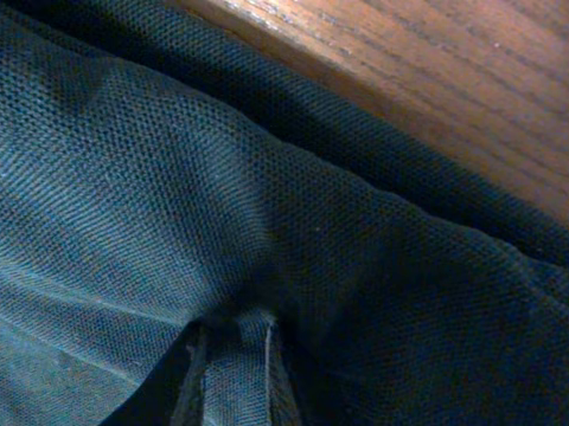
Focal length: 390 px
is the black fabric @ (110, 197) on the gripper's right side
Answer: no
